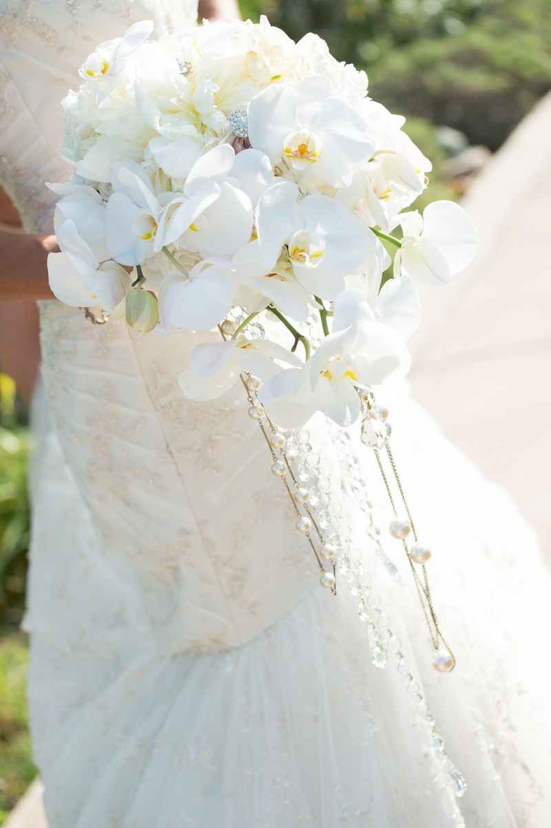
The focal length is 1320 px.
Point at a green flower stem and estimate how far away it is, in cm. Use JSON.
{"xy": [293, 332], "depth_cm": 94.4}
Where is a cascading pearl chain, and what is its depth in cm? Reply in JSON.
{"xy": [352, 568], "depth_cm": 116.3}
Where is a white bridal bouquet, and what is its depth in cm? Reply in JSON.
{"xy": [262, 237], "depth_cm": 87.8}
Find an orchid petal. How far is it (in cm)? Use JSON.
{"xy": [276, 218], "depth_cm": 88.5}
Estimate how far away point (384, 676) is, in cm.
120.9
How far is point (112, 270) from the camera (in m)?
0.946
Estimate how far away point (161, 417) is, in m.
1.188
